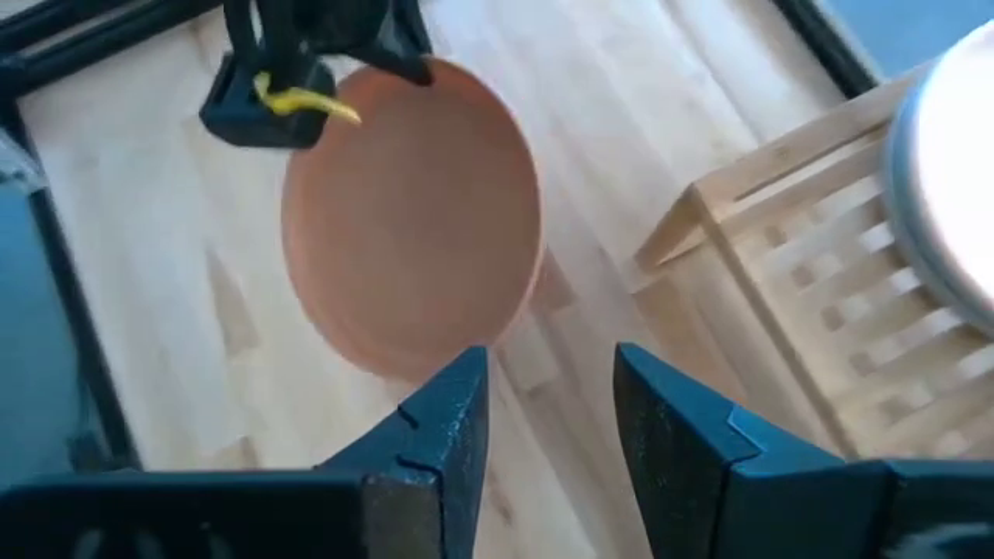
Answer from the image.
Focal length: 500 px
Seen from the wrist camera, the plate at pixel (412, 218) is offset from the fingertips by 68 mm to the left.
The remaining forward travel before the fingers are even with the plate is 197 mm.
